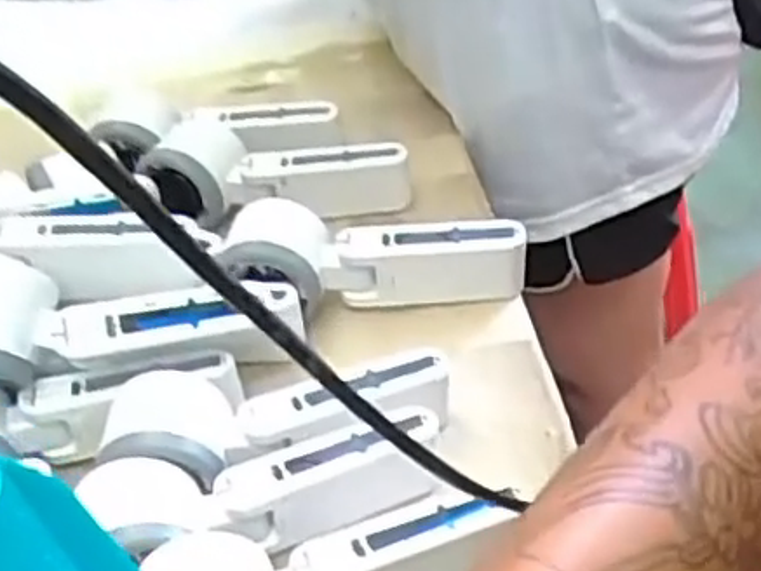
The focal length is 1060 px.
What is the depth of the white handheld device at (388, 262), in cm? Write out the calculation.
Edges: (213, 252), (522, 281)
Physical span ≈ 17.5 cm
Span in the image = √((522 - 213)² + (281 - 252)²) = 310 px
Distance = focal length · physical span / span in the image = 1060 · 17.5 / 310 = 59.8 cm
